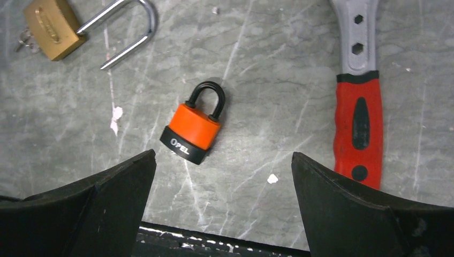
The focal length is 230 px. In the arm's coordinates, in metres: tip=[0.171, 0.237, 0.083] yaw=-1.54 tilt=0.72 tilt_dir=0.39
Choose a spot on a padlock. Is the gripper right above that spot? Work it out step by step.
Padlock: at (189, 133)
Where the gripper would land: (248, 132)
Gap right in the picture ≈ -0.048 m
Gap up in the picture ≈ 0.000 m
Picture right, in the arm's axes = (cos(yaw), sin(yaw)) = (cos(-1.54), sin(-1.54)) = (0.031, -1.000)
Picture up, in the arm's axes = (-sin(yaw), cos(yaw)) = (1.000, 0.031)
Move = gap right · picture right + gap up · picture up = -0.048 · (0.031, -1.000) + 0.000 · (1.000, 0.031) = (-0.001, 0.048) m
Target = tip + move = (0.171, 0.237) + (-0.001, 0.048) = (0.170, 0.285) m
Distance to move = √((-0.001)² + 0.048²) = 0.048 m
Lined up (within 0.02 m)? 0.048 ≥ 0.02, so no
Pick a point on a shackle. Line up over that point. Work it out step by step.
Shackle: at (119, 56)
Where the gripper would land: (248, 132)
Gap right in the picture ≈ -0.128 m
Gap up in the picture ≈ 0.071 m
Picture right, in the arm's axes = (cos(yaw), sin(yaw)) = (cos(-1.54), sin(-1.54)) = (0.031, -1.000)
Picture up, in the arm's axes = (-sin(yaw), cos(yaw)) = (1.000, 0.031)
Move = gap right · picture right + gap up · picture up = -0.128 · (0.031, -1.000) + 0.071 · (1.000, 0.031) = (0.067, 0.130) m
Target = tip + move = (0.171, 0.237) + (0.067, 0.130) = (0.238, 0.367) m
Distance to move = √(0.067² + 0.130²) = 0.146 m
Lined up already (within 0.02 m)? 0.146 ≥ 0.02, so no
